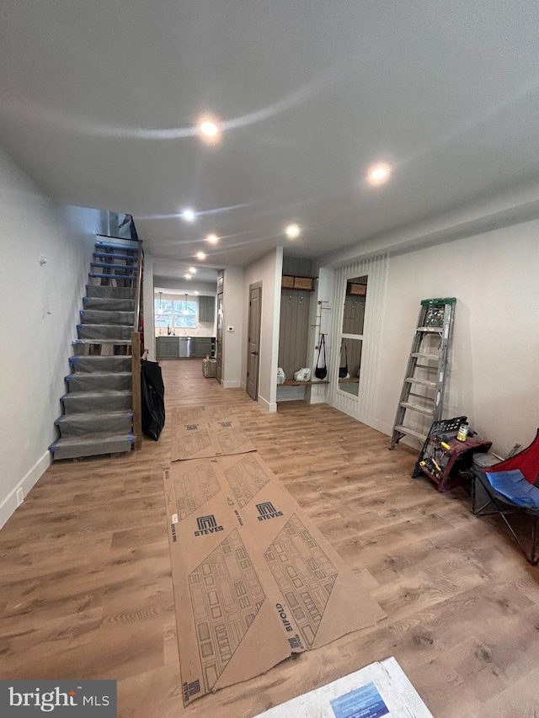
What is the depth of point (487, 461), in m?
2.373
